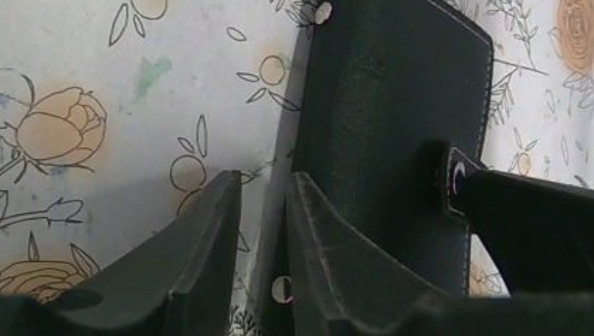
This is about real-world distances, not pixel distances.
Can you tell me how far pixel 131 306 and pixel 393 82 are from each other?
121 mm

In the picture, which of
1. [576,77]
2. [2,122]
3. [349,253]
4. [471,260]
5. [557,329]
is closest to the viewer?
[557,329]

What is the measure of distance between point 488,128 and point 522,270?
0.067m

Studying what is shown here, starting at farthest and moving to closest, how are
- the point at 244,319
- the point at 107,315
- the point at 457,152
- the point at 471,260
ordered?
the point at 471,260 → the point at 457,152 → the point at 244,319 → the point at 107,315

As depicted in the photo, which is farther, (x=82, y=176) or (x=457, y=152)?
(x=457, y=152)

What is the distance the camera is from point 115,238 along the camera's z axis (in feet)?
0.438

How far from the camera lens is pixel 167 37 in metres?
0.138

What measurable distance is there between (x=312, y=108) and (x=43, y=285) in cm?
7.8

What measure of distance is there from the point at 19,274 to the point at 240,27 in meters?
0.076

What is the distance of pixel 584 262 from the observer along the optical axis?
0.534ft

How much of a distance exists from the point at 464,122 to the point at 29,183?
135 millimetres

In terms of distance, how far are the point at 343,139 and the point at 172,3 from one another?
0.189 ft

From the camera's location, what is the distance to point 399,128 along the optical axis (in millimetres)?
178

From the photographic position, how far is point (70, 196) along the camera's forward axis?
4.96 inches

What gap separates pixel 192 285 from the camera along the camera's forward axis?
84 mm

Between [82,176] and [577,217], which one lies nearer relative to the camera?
[82,176]

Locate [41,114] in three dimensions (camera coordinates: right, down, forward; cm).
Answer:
(-5.2, -1.1, 12.1)

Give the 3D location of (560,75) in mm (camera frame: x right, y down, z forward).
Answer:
(113, -40, 263)

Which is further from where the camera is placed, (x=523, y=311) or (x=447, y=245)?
(x=447, y=245)

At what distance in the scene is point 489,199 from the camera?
0.595ft

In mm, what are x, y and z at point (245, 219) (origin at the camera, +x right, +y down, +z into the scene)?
(-13, 13, 157)

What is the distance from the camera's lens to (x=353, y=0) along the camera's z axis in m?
0.165

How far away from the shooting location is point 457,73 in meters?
0.196
